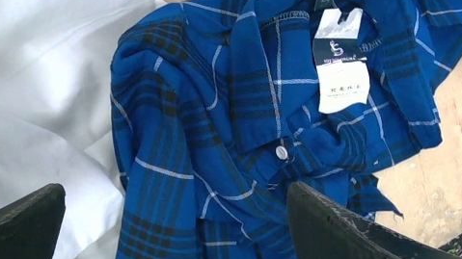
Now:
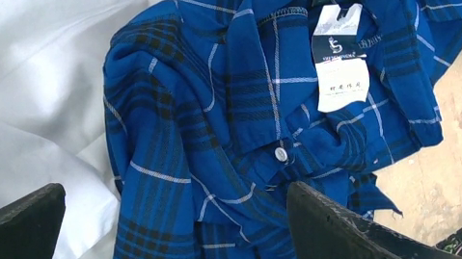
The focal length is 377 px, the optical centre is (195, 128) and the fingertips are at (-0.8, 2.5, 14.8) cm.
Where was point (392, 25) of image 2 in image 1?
[391, 29]
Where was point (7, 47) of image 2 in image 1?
[19, 46]
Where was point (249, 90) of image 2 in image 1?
[252, 90]
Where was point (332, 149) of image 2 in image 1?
[332, 149]
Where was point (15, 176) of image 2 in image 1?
[25, 167]
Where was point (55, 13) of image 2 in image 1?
[66, 15]
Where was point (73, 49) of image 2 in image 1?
[83, 49]
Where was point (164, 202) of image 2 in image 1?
[167, 197]
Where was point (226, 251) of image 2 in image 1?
[227, 249]
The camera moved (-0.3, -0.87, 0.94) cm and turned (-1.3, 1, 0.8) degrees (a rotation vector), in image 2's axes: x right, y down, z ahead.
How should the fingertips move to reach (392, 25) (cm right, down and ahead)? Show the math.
In image 1: (391, 29)
Lens distortion: small, but the point shifts too little to triangulate reliably
Depth by eye ≈ 31.6 cm
Right of the camera ≈ 16.7 cm
Down from the camera ≈ -8.8 cm
From the fingertips = (right, down, depth) - fingertips = (16.7, -8.8, 31.6) - (-0.8, 2.5, 14.8) = (17.5, -11.3, 16.8) cm
Is that point where the fingertips would close? no
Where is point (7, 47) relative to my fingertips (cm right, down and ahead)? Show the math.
In image 1: (19, 46)
Lens distortion: small
With the camera's turn undone = (19, 46) rotated by (1.3, -1, -0.8) degrees = (9, 39)
Shift in y = 39 - 47 = -8 px, too small to triangulate
Depth by eye ≈ 27.5 cm
Right of the camera ≈ -13.9 cm
Down from the camera ≈ -6.0 cm
From the fingertips = (right, down, depth) - fingertips = (-13.9, -6.0, 27.5) - (-0.8, 2.5, 14.8) = (-13.1, -8.5, 12.7) cm
Is that point where the fingertips would close? no
